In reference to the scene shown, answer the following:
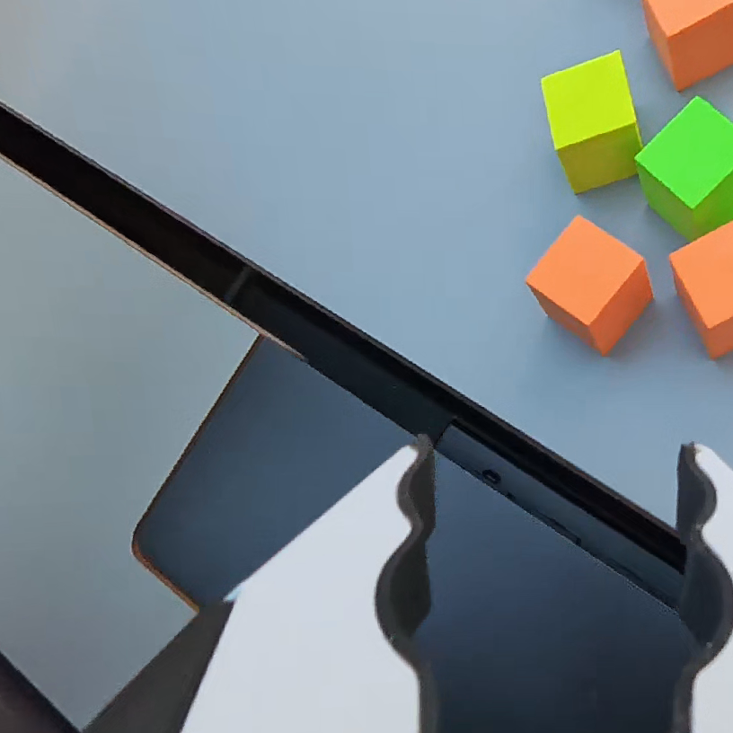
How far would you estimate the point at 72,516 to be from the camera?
0.31 meters

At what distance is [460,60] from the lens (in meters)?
0.29

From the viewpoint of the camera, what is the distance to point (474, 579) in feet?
0.73

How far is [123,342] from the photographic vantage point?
0.33 metres

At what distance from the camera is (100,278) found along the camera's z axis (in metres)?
0.34

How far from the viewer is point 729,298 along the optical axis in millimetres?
187
